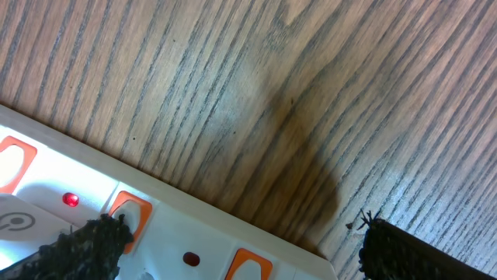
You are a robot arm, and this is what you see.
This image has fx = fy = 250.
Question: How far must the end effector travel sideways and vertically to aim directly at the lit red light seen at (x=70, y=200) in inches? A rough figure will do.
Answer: That's 3 in left and 0 in up.

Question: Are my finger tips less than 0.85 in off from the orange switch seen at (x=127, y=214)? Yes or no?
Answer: no

